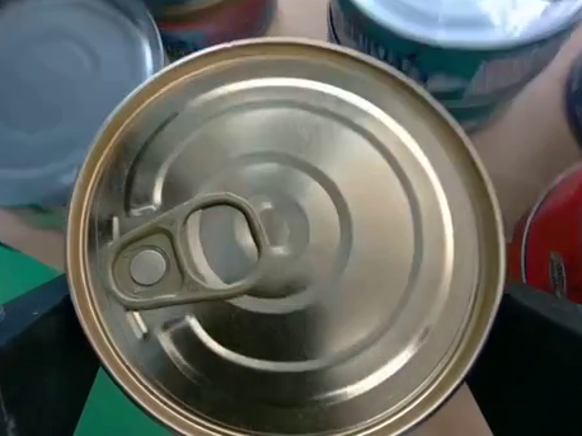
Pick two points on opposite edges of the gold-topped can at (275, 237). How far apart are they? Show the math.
Actual size ≈ 8.7 cm
Edges: (67, 237), (502, 237)
Apparent size = 502 − 67 = 435 px
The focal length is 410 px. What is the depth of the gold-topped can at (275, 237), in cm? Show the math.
Depth = focal length × actual size / apparent size = 410 × 8.7 / 435 = 8.2 cm
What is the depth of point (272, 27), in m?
0.209
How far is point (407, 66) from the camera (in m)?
0.137
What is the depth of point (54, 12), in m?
0.151
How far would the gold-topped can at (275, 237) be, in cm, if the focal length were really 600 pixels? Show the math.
Depth = focal length × actual size / apparent size = 600 × 8.7 / 435 = 12.0 cm
